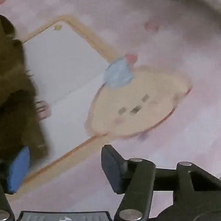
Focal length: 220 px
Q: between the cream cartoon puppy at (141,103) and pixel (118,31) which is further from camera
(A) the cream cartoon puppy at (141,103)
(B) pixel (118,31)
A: (B) pixel (118,31)
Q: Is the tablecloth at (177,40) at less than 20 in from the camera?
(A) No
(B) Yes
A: (B) Yes
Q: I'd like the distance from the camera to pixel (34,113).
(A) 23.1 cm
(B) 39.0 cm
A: (A) 23.1 cm
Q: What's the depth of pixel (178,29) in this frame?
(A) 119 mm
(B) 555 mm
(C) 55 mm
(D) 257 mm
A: (D) 257 mm
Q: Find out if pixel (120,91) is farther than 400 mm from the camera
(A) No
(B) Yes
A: (A) No
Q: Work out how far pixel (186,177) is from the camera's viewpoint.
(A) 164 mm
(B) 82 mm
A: (B) 82 mm
